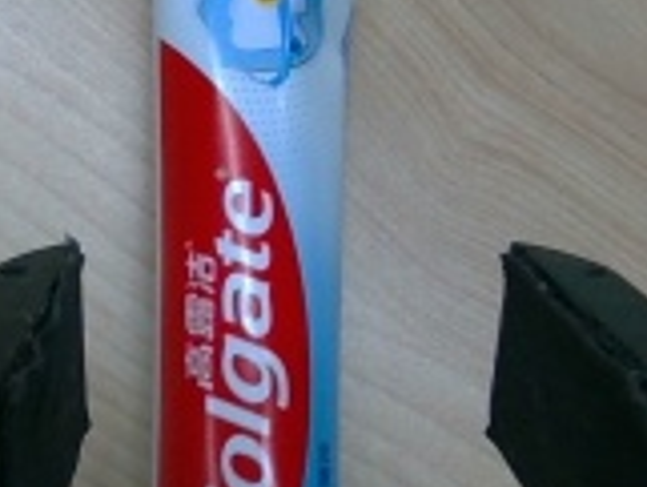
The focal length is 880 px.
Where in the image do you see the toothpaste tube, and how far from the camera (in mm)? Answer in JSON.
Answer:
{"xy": [255, 231], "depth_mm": 172}

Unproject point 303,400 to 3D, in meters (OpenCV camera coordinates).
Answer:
(-0.004, 0.031, 0.174)

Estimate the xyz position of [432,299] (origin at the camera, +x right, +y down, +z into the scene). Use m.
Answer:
(0.025, 0.013, 0.213)

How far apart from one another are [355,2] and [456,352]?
0.287 feet

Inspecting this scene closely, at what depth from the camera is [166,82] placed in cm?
17.9

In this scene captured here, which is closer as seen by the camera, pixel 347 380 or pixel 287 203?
pixel 287 203

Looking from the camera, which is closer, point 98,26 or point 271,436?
point 271,436

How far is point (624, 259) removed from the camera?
22.8 centimetres

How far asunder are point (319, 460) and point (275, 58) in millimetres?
82

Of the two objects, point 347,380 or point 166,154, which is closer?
point 166,154

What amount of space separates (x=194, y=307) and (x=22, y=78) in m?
0.068

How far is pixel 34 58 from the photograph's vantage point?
19.1cm

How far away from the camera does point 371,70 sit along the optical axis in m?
0.214

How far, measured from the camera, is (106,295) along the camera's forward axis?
0.629 feet

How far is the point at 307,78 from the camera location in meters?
0.181

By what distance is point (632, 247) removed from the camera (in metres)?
0.229

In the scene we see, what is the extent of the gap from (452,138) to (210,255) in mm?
77

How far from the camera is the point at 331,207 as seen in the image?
0.183 metres
